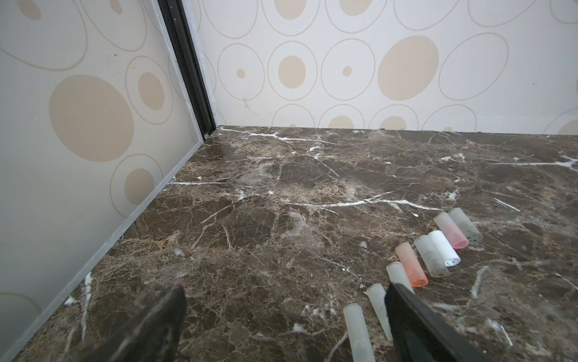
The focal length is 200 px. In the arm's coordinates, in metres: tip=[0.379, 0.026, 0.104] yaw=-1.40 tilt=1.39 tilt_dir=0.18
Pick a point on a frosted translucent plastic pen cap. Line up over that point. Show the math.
Frosted translucent plastic pen cap: at (436, 267)
Spot straight below the gripper: (293, 361)
Error right in the image ≈ 0.137 m
Error up in the image ≈ 0.060 m
Image right, in the arm's axes = (cos(yaw), sin(yaw)) = (cos(-1.40), sin(-1.40)) = (0.170, -0.985)
Image up, in the arm's axes = (-sin(yaw), cos(yaw)) = (0.985, 0.170)
Move = error right × image right + error up × image up = 0.137 × (0.170, -0.985) + 0.060 × (0.985, 0.170) = (0.082, -0.125) m
Goal = tip + move = (0.379, 0.026) + (0.082, -0.125) = (0.461, -0.099) m
Length of the move = √(0.082² + (-0.125)²) = 0.149 m
Lined up to begin with (within 0.02 m)? 0.149 ≥ 0.02, so no
